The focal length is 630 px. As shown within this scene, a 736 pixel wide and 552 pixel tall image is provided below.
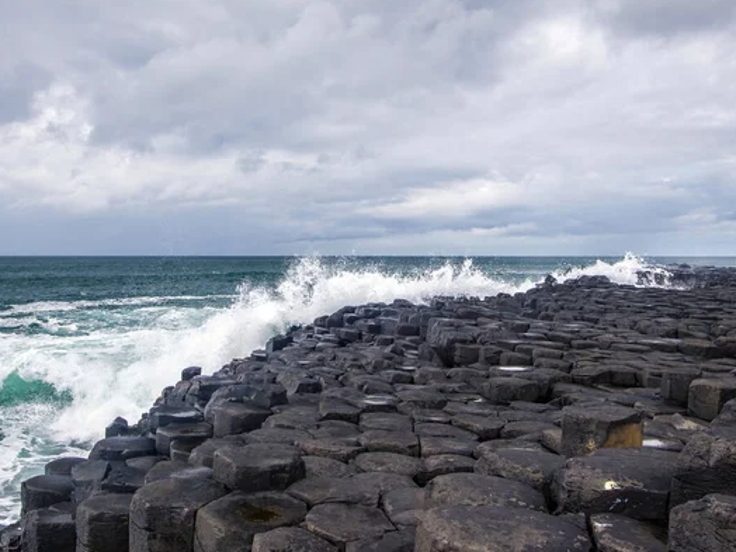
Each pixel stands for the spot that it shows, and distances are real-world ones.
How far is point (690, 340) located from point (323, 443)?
600 centimetres

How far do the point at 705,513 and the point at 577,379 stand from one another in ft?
14.8

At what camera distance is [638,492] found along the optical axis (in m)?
2.89

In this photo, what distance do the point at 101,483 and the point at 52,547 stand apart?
20.0 inches

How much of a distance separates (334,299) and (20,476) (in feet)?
45.7

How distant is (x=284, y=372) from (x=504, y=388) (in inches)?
103

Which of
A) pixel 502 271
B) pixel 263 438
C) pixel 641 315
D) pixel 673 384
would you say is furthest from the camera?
pixel 502 271

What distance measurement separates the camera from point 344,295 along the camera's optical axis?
72.0ft

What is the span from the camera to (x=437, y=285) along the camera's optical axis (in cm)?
2589

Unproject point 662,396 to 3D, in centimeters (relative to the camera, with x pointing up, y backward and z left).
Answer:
(-111, -586, -270)

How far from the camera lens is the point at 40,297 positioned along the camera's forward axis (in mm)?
36719

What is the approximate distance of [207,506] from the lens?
347cm

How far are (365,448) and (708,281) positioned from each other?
23502mm

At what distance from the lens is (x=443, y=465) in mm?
4192

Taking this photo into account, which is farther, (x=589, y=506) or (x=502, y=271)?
(x=502, y=271)

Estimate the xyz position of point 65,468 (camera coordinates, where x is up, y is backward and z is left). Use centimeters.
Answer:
(-166, -538, 261)

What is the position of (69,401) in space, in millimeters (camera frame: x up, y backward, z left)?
(-2523, -12563, 6017)

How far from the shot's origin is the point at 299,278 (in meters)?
28.0

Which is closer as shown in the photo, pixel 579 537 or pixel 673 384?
pixel 579 537

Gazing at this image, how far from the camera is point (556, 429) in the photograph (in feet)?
15.4

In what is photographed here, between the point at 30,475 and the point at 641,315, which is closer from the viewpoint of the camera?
the point at 30,475

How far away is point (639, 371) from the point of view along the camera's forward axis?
685 centimetres

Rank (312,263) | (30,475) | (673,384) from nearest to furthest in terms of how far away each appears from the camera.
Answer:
(673,384)
(30,475)
(312,263)
